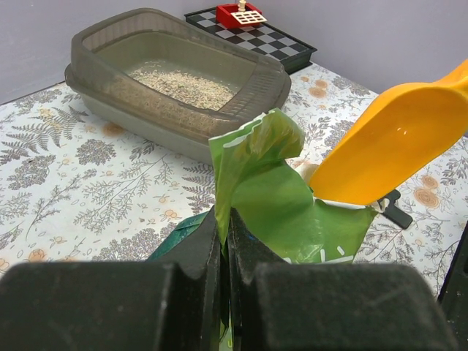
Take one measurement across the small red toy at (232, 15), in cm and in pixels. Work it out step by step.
True size ≈ 11.4 cm
Edge pixels: (216, 17), (261, 12)
Apparent size = √((261 - 216)² + (17 - 12)²) = 45 px
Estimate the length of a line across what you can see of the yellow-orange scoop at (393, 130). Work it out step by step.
True size ≈ 5.9 cm
Edge pixels: (373, 102), (421, 168)
Apparent size = √((421 - 373)² + (168 - 102)²) = 82 px
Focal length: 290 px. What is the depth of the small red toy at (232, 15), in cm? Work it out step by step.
Depth = focal length × true size / apparent size = 290 × 11.4 / 45 = 73.5 cm
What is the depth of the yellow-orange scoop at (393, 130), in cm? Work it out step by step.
Depth = focal length × true size / apparent size = 290 × 5.9 / 82 = 20.9 cm
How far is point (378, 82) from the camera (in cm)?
68.0
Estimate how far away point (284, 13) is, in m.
0.74
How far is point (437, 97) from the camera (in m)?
0.18
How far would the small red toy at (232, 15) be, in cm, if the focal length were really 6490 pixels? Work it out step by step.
Depth = focal length × true size / apparent size = 6490 × 11.4 / 45 = 1644.1 cm
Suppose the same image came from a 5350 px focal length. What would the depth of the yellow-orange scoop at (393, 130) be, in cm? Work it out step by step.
Depth = focal length × true size / apparent size = 5350 × 5.9 / 82 = 384.9 cm
